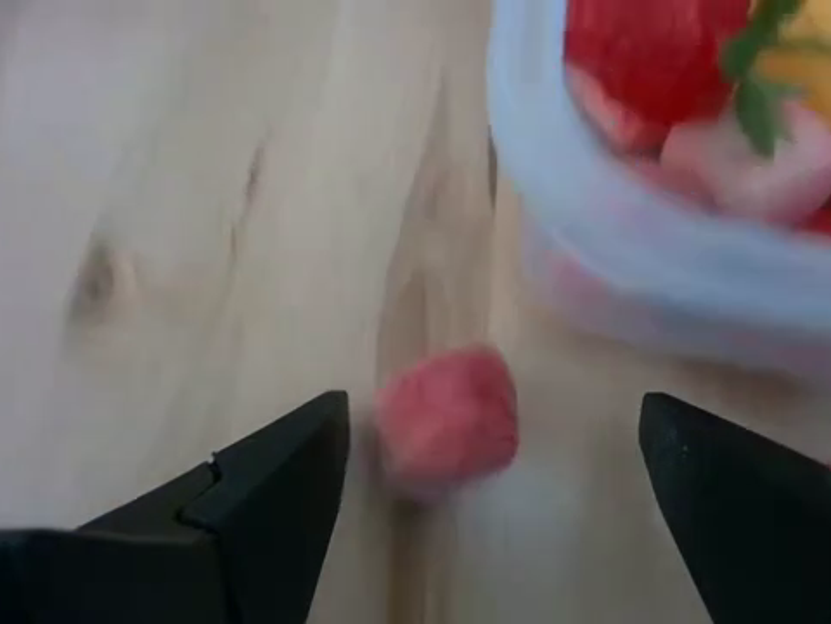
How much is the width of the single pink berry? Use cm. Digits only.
2.6
